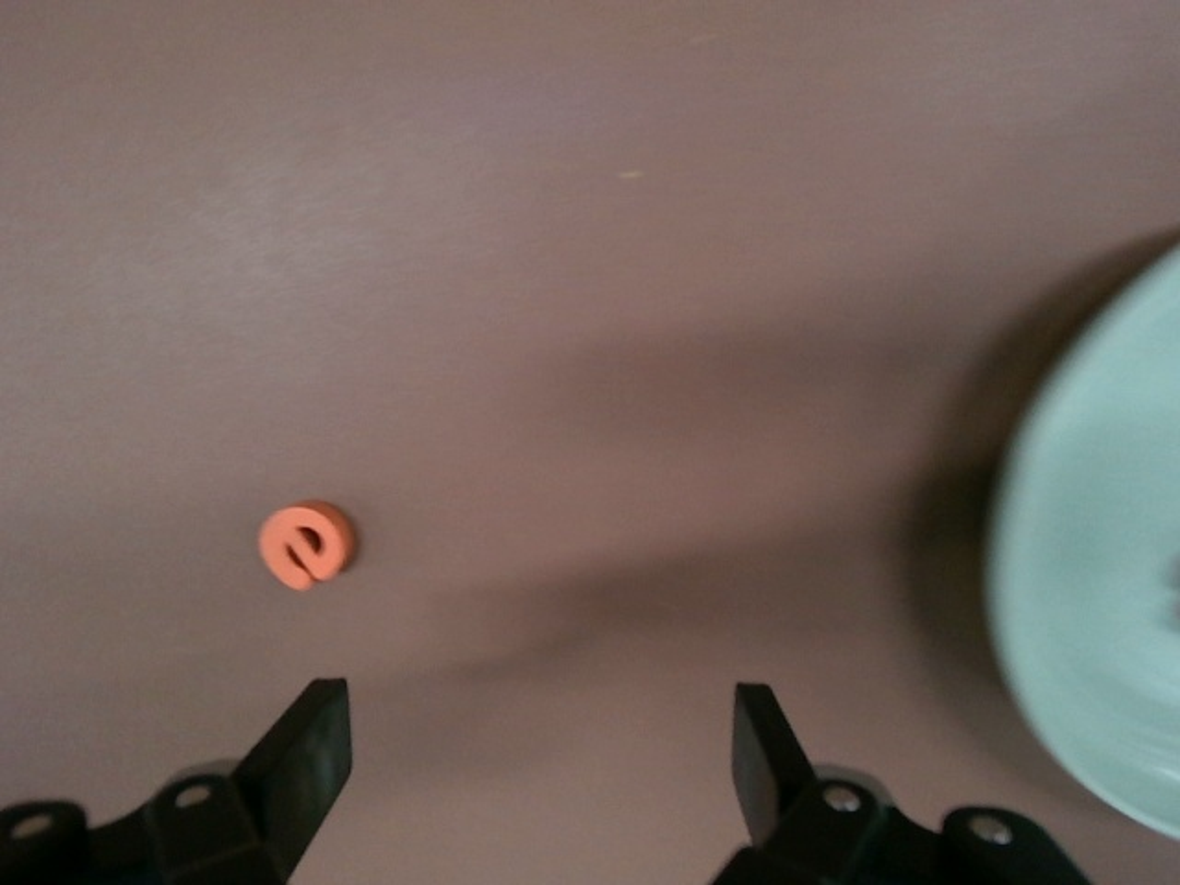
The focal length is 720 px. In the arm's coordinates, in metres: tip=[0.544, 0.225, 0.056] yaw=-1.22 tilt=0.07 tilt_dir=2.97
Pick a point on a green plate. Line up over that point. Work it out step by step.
Green plate: pixel (1099, 611)
Where the gripper would land: (565, 599)
Gap right in the image ≈ 0.163 m
Gap up in the image ≈ -0.002 m
Image right, in the arm's axes = (cos(yaw), sin(yaw)) = (cos(-1.22), sin(-1.22)) = (0.344, -0.939)
Image up, in the arm's axes = (-sin(yaw), cos(yaw)) = (0.939, 0.344)
Move = gap right · image right + gap up · image up = 0.163 · (0.344, -0.939) + (-0.002) · (0.939, 0.344) = (0.054, -0.154) m
Target = tip + move = (0.544, 0.225) + (0.054, -0.154) = (0.598, 0.071) m
Length of the move = √(0.054² + (-0.154)²) = 0.163 m
Lined up before moving (within 0.02 m)? 0.163 ≥ 0.02, so no
